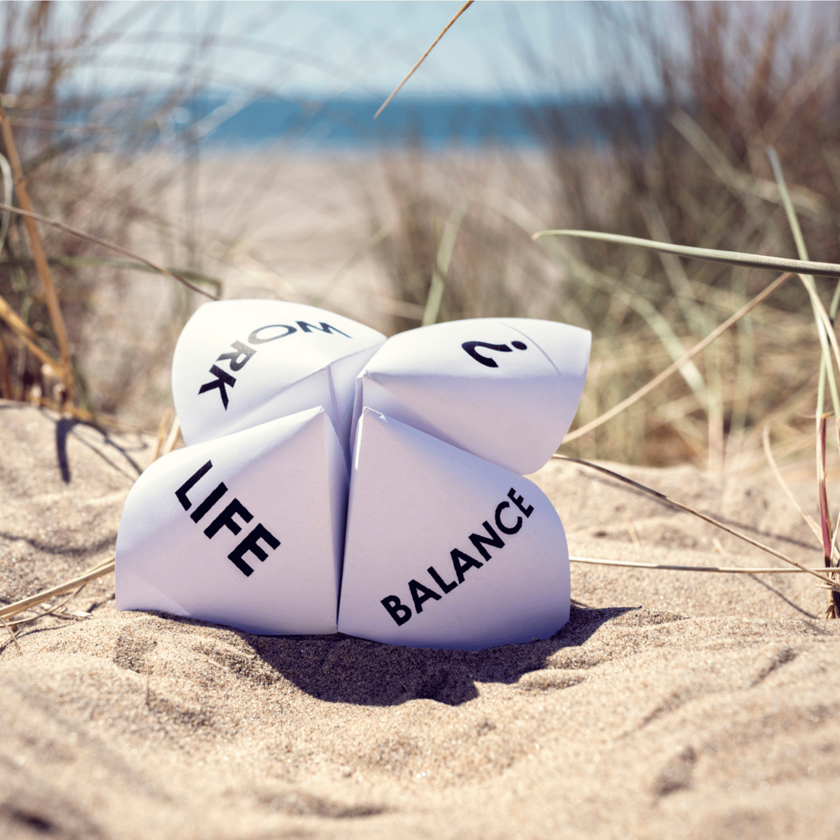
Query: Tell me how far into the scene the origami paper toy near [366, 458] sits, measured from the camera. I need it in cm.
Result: 19.8 centimetres
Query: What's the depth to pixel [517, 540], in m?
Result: 0.203 metres
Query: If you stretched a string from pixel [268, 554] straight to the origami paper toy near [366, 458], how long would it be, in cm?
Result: 3.0 centimetres
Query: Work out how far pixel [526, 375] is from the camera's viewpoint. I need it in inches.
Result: 8.1 inches
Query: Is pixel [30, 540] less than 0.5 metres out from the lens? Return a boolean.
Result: true
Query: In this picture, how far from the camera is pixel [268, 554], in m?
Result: 0.199 metres
